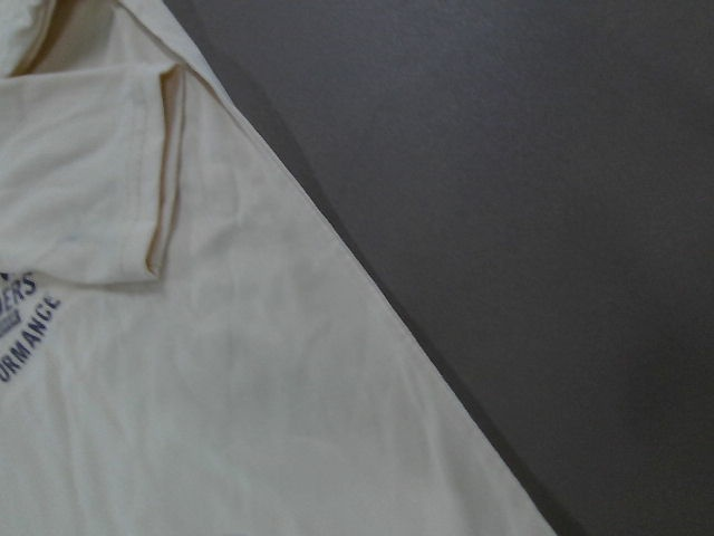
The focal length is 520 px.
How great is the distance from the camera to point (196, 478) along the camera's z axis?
0.676ft

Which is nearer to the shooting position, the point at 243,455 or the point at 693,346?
the point at 693,346

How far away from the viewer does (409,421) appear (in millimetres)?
185

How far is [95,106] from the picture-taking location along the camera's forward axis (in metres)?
0.243

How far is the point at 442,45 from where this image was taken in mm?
199

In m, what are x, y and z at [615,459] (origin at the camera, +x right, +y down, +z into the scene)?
(0.083, 0.062, 0.167)

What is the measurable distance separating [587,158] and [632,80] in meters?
0.030

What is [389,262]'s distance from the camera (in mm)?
196

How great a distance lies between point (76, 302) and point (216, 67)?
0.124 metres

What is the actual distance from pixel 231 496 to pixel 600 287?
157mm

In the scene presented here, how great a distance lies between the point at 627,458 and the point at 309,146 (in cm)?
16.0

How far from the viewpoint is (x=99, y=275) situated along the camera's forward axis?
23.0cm

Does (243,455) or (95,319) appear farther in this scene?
(95,319)

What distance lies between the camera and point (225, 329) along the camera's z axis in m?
0.211

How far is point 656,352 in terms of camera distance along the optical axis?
16.6 cm

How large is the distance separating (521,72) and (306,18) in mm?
93

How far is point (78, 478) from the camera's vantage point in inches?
8.77

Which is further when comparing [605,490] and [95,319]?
[95,319]

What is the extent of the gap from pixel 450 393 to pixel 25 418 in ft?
0.640

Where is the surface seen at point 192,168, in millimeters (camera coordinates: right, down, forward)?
(-72, -43, 224)

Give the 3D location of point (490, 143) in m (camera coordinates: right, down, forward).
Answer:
(0.048, -0.045, 0.190)

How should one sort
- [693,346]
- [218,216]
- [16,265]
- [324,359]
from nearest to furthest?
1. [693,346]
2. [324,359]
3. [218,216]
4. [16,265]

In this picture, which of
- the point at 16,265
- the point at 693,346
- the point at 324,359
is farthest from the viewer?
the point at 16,265
